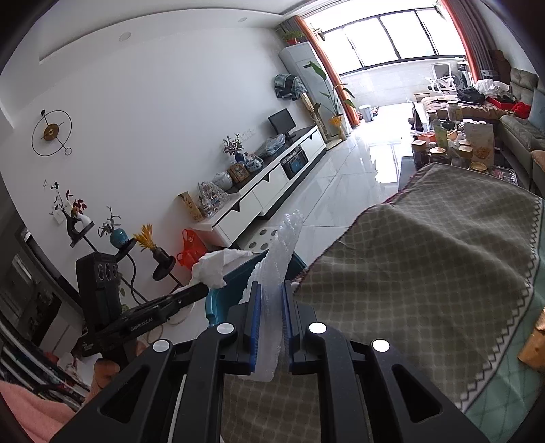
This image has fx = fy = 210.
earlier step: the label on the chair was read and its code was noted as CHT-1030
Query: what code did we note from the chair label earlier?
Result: it was CHT-1030
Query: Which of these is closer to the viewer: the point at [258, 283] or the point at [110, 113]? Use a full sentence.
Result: The nearer to the camera, of the point at [258, 283] and the point at [110, 113], is the point at [258, 283].
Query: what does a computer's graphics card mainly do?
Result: it processes and renders the images that get shown on the screen.
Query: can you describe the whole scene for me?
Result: it's a tilted view of a bright living room with white walls and shiny floor tiles. a table with a grey-green cloth fills the right side, and a long white cabinet with plants and decorations stands along the wall. a black gripper is in the foreground near something white and crumpled, with windows and a sofa further back.
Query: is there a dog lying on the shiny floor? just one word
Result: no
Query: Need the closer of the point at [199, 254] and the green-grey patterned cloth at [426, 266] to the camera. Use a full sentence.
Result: Of the point at [199, 254] and the green-grey patterned cloth at [426, 266], the one in front from the camera's view is the green-grey patterned cloth at [426, 266].
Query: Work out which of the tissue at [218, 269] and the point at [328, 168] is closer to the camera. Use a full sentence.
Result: Of the tissue at [218, 269] and the point at [328, 168], nearest the camera position is the tissue at [218, 269].
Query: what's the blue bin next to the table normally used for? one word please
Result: trash
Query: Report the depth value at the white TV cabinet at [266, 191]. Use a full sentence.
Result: The white TV cabinet at [266, 191] lies at roughly 190.6 centimetres from the camera.
